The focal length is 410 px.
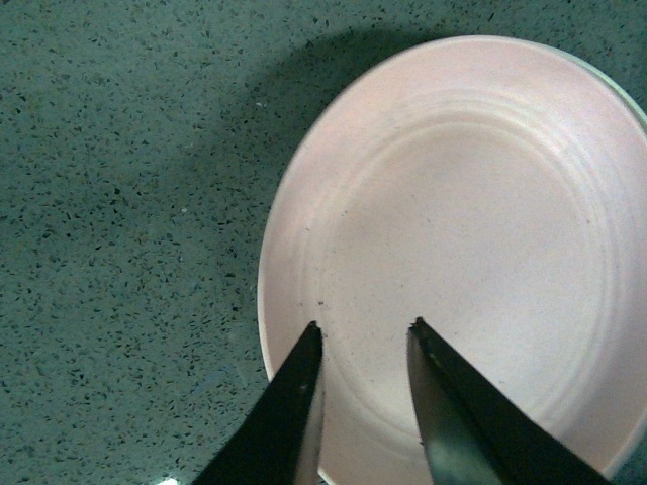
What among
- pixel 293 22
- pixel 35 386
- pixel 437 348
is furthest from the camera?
pixel 293 22

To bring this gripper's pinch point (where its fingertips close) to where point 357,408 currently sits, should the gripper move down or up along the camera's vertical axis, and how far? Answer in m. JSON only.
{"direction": "down", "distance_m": 0.054}

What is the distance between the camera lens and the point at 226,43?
0.628 feet

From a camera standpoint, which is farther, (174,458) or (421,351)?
(174,458)

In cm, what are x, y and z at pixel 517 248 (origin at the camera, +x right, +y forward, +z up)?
(10.1, 21.0, 0.0)

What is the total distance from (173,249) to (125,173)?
0.132 ft

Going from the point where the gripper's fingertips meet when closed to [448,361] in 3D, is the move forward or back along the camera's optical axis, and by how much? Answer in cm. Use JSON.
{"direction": "back", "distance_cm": 2.0}

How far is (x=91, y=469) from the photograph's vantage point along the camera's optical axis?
18.0 cm

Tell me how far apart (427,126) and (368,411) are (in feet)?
0.458

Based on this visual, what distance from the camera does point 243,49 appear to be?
19.3 centimetres

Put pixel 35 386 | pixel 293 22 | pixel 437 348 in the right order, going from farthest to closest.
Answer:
pixel 293 22 → pixel 35 386 → pixel 437 348

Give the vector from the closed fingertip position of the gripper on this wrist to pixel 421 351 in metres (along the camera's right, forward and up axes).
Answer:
(0.013, -0.013, -0.001)

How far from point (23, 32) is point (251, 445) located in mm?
207

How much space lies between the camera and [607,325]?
21.2 cm

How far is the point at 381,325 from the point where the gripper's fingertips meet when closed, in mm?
99

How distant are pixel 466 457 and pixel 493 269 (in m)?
0.152

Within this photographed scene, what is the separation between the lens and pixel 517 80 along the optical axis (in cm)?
19.1

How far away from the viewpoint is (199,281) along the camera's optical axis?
0.621ft

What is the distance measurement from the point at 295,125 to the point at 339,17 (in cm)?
6.0

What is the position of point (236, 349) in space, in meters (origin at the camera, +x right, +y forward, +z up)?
(-0.042, 0.193, -0.048)

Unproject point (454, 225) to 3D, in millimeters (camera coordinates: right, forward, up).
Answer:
(66, 204, 12)

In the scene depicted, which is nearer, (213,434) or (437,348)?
(437,348)

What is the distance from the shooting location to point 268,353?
0.159 meters

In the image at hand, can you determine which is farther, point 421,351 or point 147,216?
point 147,216

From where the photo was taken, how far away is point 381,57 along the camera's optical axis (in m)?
0.206

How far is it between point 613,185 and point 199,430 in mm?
239

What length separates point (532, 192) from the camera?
211 millimetres
